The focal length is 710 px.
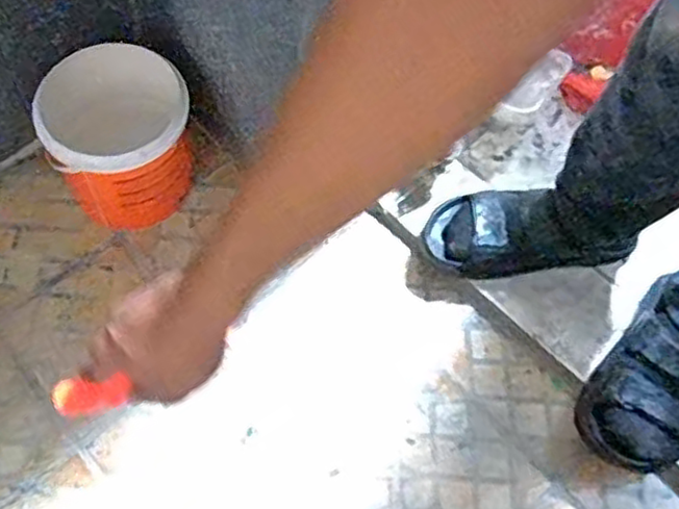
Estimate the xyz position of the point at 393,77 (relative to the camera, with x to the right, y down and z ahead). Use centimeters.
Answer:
(2.6, -8.6, 34.0)

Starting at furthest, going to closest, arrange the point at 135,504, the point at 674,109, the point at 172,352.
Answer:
the point at 135,504 → the point at 674,109 → the point at 172,352

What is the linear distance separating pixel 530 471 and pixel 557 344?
16.4 cm

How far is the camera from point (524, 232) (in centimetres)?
96.4

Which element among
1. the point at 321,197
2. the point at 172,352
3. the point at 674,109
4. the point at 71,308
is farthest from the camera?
the point at 71,308

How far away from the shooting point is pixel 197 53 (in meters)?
0.93

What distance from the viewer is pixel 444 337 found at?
38.72 inches

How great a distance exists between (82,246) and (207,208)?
0.19 m

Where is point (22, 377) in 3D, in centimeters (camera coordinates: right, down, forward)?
(-41.1, 15.9, 89.8)

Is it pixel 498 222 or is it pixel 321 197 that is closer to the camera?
pixel 321 197

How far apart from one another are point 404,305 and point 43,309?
495 mm

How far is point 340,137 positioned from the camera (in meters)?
0.36

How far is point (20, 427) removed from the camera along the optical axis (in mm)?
870

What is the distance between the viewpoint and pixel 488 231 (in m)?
0.97

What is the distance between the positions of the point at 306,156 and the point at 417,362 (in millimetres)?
631

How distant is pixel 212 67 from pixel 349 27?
0.64m

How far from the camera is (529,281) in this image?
39.06 inches

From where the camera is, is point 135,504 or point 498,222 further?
point 498,222

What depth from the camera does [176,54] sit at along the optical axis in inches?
36.24

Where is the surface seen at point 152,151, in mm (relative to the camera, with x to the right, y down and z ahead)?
(-231, -127, 850)

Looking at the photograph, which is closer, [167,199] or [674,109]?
[674,109]

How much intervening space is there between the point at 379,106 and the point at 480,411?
674 mm

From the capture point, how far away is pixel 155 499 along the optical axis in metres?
0.85
